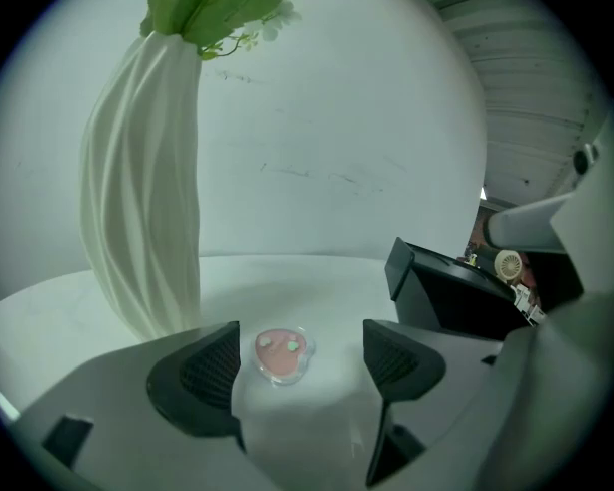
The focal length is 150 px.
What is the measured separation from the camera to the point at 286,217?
290 millimetres

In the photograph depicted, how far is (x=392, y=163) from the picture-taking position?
0.352m

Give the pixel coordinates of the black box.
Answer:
(453, 295)

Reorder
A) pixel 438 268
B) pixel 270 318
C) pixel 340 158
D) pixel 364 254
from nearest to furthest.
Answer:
1. pixel 270 318
2. pixel 438 268
3. pixel 340 158
4. pixel 364 254

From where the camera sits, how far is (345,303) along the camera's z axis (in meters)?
0.215

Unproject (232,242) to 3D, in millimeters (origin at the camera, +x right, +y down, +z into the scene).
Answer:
(-138, -6, 262)

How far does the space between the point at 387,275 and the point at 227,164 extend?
35.9 cm

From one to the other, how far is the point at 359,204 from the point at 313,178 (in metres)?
0.138

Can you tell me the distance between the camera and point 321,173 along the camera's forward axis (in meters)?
0.286

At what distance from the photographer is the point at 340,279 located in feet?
0.903

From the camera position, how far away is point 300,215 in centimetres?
30.0

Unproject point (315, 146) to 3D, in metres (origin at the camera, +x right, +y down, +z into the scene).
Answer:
(0.017, -0.191, 0.262)

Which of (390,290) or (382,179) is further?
(382,179)

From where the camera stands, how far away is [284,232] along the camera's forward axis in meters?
0.299

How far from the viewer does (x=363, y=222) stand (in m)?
0.377

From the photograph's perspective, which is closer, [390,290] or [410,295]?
[410,295]

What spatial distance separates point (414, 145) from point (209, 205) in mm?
572

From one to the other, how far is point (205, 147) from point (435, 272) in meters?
0.406
